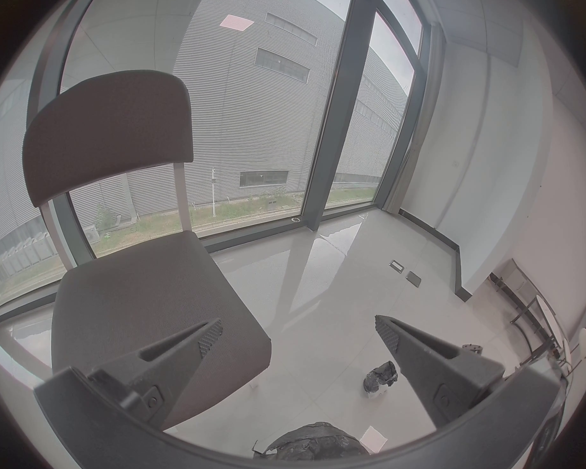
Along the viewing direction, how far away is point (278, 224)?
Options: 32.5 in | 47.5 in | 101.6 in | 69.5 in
47.5 in
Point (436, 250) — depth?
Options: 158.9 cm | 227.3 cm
158.9 cm
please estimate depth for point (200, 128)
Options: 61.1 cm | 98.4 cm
61.1 cm
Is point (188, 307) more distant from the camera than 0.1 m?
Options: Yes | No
Yes
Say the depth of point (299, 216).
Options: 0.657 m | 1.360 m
1.360 m
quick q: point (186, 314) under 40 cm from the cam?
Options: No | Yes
Yes
